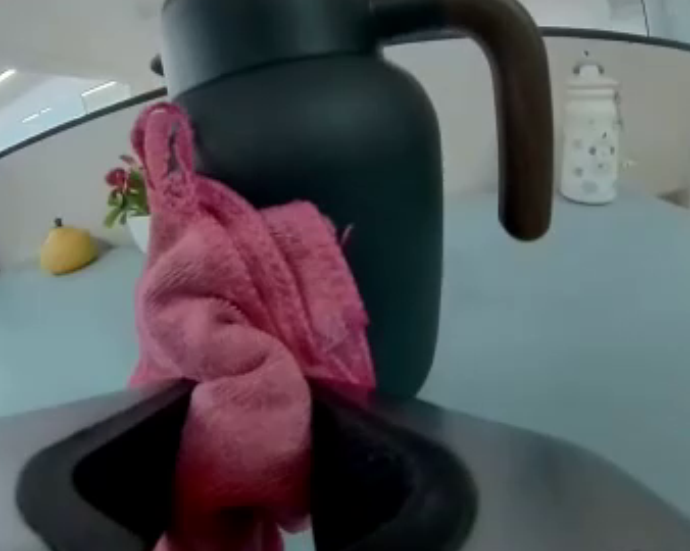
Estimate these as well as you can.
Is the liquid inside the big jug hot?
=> The photo can't show whether the jug holds any liquid or how hot it would be.
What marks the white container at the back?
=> It has scattered greyish spots on its white surface.
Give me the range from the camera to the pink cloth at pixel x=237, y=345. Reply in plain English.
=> Around 3.3 inches.
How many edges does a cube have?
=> A cube has twelve edges.
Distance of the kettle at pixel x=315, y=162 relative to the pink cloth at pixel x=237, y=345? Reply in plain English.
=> I'd say 2.3 inches.
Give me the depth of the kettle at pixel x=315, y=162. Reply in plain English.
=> Roughly 3.4 inches.
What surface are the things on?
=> A pale blue-green tabletop
